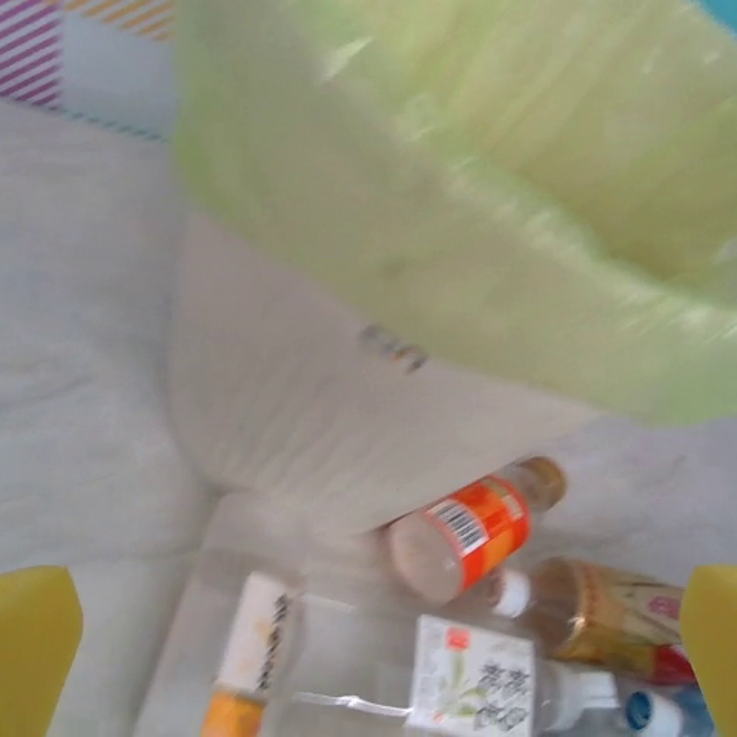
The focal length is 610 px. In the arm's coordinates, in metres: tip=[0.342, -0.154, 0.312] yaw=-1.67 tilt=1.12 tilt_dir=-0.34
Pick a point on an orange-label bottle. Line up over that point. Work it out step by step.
Orange-label bottle: pixel (462, 535)
Spot straight below the gripper: (134, 731)
Error right in the image ≈ 0.161 m
Error up in the image ≈ 0.105 m
Image right, in the arm's axes = (cos(yaw), sin(yaw)) = (cos(-1.67), sin(-1.67)) = (-0.099, -0.995)
Image up, in the arm's axes = (-sin(yaw), cos(yaw)) = (0.995, -0.099)
Move = error right * image right + error up * image up = 0.161 * (-0.099, -0.995) + 0.105 * (0.995, -0.099) = (0.089, -0.171) m
Goal = tip + move = (0.342, -0.154) + (0.089, -0.171) = (0.431, -0.325) m
Distance to move = sqrt(0.089^2 + (-0.171)^2) = 0.193 m
Lined up before moving (within 0.02 m)? 0.193 >= 0.02, so no
